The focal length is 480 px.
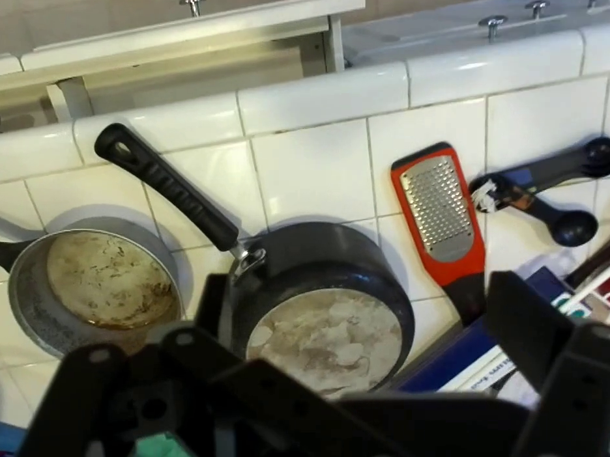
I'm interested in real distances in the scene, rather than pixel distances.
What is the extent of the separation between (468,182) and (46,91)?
1.560ft

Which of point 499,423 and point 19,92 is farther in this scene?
point 19,92

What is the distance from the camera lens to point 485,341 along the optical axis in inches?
20.46

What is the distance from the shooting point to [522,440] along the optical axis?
7.6cm

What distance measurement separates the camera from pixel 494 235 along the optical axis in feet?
1.689

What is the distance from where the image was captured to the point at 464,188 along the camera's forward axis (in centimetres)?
48.2

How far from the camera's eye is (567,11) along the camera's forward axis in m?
0.549

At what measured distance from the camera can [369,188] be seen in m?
0.481

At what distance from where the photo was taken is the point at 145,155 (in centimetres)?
42.6

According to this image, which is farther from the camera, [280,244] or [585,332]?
[280,244]

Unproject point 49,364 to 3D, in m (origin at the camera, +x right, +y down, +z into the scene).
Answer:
(-0.303, 0.162, 0.546)

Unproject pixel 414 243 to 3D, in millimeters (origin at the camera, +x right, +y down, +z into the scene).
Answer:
(114, 16, 510)

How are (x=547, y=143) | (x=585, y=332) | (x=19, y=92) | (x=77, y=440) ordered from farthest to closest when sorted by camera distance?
(x=19, y=92) → (x=547, y=143) → (x=585, y=332) → (x=77, y=440)

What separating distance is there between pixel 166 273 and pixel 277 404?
398mm

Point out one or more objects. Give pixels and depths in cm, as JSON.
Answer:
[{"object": "red grater", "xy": [441, 215], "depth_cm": 48.9}]

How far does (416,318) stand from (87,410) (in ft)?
1.642

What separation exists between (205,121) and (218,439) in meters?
0.376

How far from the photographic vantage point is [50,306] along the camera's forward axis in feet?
1.605
